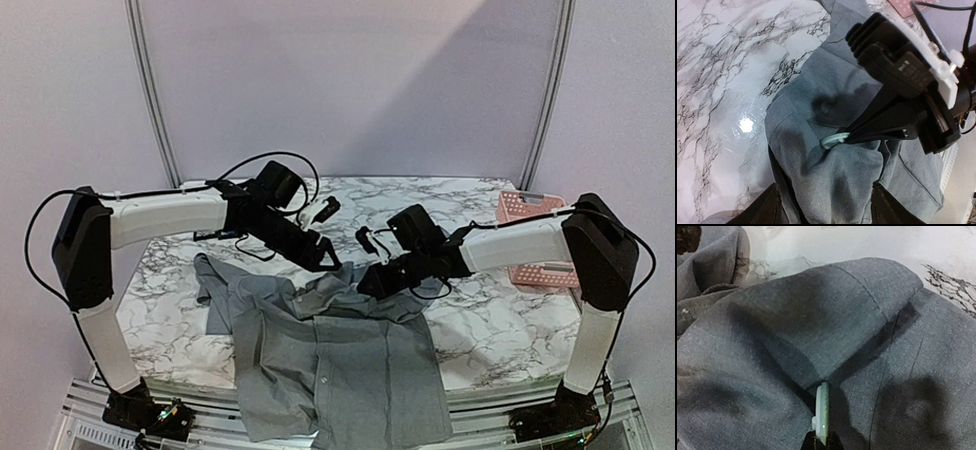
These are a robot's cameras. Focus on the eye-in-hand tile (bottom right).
farther from viewpoint the spot at (x=754, y=277) vs the pale green brooch at (x=821, y=413): the spot at (x=754, y=277)
depth at the spot at (x=724, y=419): 3.9 in
the spot at (x=786, y=301) camera depth: 3.7 in
the spot at (x=929, y=359) depth: 4.8 in
estimated depth of the spot at (x=974, y=312): 4.6 in
depth reading for the spot at (x=728, y=330): 3.6 in
range the pale green brooch at (x=821, y=413) to the spot at (x=946, y=415): 2.8 in
